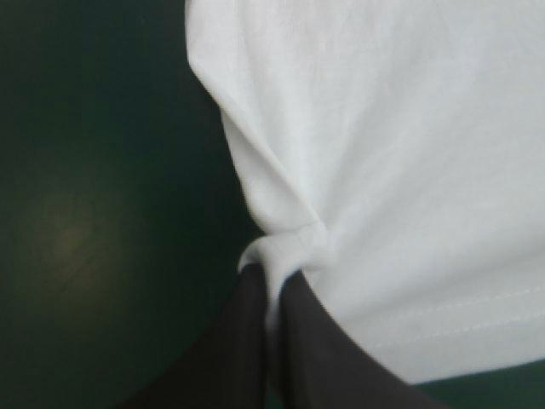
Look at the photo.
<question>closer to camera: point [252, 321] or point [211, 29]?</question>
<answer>Point [252, 321].</answer>
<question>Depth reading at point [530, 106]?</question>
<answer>202mm.</answer>
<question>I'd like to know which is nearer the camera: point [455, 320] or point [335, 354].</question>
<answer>Point [335, 354].</answer>
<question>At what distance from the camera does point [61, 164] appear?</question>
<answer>198mm.</answer>
